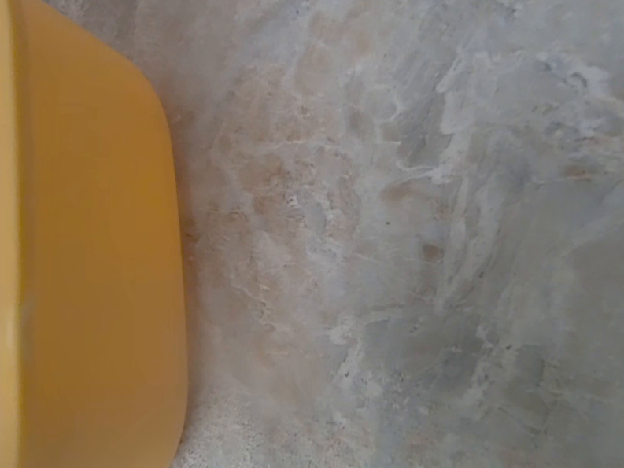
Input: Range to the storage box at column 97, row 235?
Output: Approximately 0.131 meters.
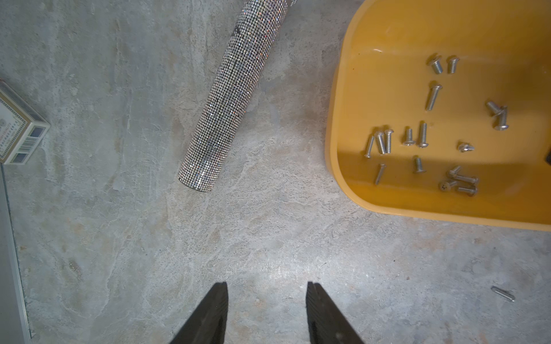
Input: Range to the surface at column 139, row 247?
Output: Approximately 0.236 meters.
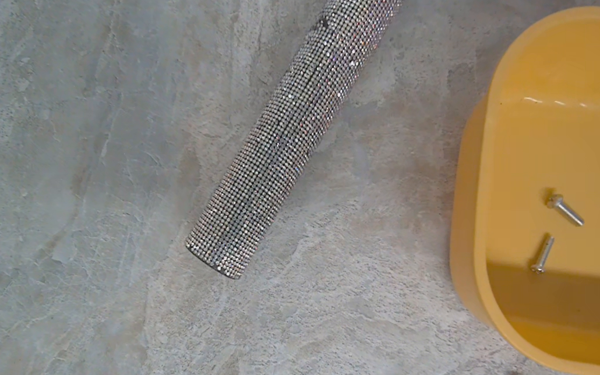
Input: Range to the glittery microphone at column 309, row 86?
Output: Approximately 0.223 meters.
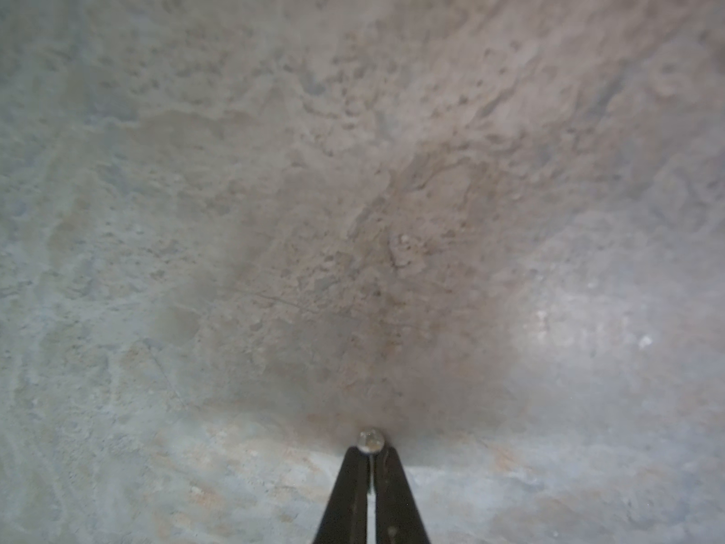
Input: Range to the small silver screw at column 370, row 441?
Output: Approximately 0.090 meters.
